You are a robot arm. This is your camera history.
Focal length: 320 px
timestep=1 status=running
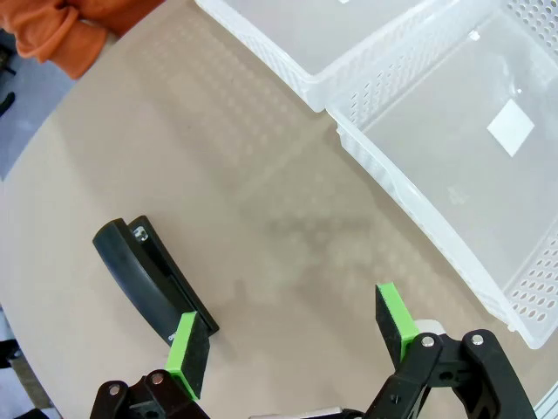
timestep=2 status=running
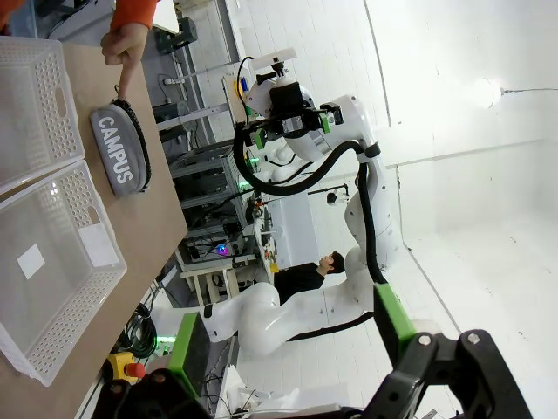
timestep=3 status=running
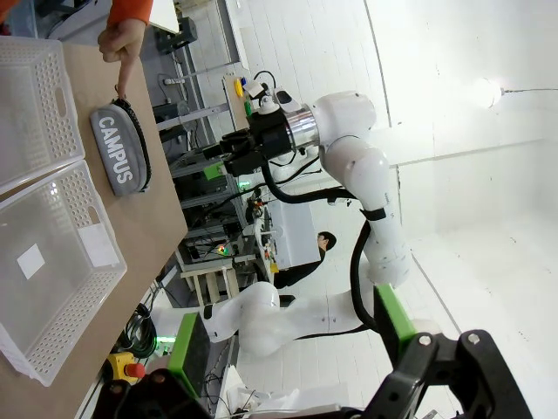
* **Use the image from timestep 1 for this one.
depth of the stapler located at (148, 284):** 0.209 m
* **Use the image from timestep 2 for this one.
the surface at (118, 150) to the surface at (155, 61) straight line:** 2.877 m
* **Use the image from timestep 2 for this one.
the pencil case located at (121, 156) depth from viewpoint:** 0.617 m
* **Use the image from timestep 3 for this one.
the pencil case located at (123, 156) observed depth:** 0.619 m
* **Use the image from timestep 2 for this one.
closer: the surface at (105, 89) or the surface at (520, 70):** The surface at (105, 89)
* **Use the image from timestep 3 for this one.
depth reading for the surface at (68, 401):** 0.355 m
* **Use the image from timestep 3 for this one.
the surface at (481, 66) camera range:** 3.417 m
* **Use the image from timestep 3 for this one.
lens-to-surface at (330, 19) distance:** 3.525 m
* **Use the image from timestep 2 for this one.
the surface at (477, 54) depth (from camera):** 3.361 m
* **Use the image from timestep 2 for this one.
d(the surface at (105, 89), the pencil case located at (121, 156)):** 0.189 m
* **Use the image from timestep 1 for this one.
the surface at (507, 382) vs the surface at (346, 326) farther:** The surface at (346, 326)
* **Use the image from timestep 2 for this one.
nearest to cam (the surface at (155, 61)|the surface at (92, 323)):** The surface at (92, 323)
